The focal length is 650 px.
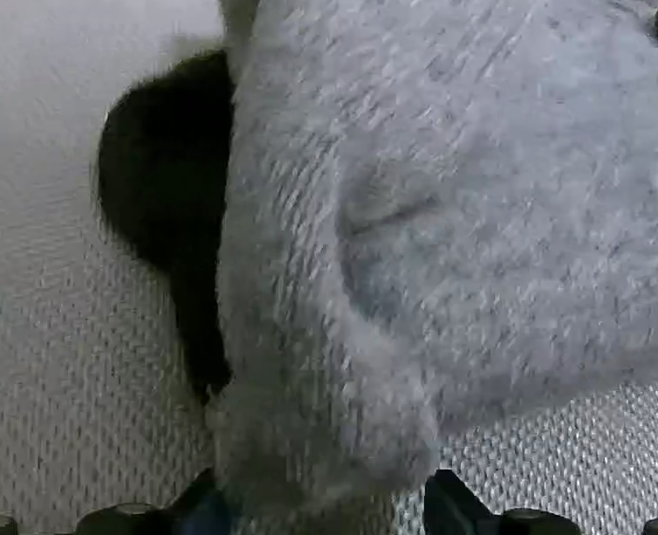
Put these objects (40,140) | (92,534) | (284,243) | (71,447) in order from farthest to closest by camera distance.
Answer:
1. (40,140)
2. (71,447)
3. (284,243)
4. (92,534)

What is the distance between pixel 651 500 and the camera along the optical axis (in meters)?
0.191

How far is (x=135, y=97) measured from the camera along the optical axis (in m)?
0.232

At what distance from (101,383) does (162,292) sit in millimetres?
36

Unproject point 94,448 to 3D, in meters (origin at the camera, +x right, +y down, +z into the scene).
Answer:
(-0.063, 0.047, 0.164)

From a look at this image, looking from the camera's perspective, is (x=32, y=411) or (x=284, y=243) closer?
(x=284, y=243)

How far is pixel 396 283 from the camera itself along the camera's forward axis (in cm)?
14.3

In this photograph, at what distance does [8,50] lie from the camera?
25.8cm

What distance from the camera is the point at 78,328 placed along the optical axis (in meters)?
0.185

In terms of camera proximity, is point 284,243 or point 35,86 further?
point 35,86

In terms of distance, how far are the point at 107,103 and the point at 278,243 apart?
16.0 centimetres

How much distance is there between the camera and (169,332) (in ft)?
0.629

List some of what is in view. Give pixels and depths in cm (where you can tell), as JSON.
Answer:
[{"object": "grey knit garment", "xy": [516, 196]}, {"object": "black garment", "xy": [167, 188], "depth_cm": 21.1}]

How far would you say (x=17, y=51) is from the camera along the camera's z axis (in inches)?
10.21

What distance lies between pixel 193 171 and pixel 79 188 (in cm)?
4.2

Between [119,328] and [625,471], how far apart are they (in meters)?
0.169

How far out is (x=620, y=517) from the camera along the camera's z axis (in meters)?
0.184

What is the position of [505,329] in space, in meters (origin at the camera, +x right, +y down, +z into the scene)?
(0.039, 0.013, 0.143)
